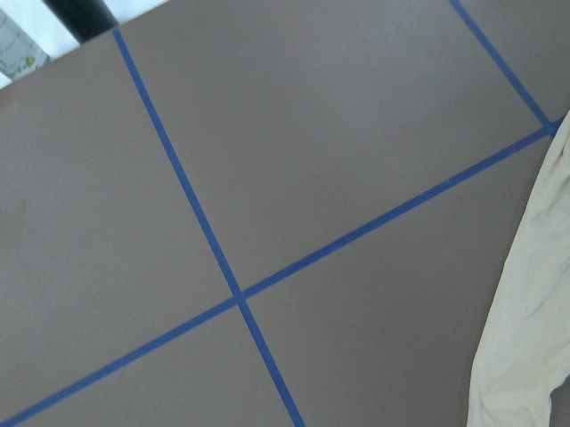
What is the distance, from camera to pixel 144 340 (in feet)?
1.50

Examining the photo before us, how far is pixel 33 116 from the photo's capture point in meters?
0.54

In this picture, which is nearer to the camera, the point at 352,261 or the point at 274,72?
the point at 352,261

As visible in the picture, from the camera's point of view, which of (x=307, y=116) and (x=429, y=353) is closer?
(x=429, y=353)

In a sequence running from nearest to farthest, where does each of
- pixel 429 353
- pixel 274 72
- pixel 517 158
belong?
pixel 429 353 < pixel 517 158 < pixel 274 72

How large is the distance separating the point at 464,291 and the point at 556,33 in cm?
33.6

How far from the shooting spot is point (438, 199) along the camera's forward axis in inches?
18.21

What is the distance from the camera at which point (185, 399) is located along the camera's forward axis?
43.8cm

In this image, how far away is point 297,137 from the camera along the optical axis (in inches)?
19.55

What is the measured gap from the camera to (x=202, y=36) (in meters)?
0.54

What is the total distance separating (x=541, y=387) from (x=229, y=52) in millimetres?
511

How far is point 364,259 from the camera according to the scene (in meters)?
0.46

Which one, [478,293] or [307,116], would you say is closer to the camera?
[478,293]

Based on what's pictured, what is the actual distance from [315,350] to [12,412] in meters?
0.34

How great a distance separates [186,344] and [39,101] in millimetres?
373

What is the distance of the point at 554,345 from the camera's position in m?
0.41

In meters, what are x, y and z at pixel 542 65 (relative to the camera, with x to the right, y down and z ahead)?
(0.305, -0.179, 0.489)

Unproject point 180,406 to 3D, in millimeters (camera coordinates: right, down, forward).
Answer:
(-111, 202, 436)

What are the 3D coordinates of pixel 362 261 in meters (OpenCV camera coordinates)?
(0.085, 0.051, 0.454)

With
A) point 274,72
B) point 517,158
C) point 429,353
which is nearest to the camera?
point 429,353

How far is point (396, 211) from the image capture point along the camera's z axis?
18.28 inches

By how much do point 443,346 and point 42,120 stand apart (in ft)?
1.82

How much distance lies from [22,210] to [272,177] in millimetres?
311
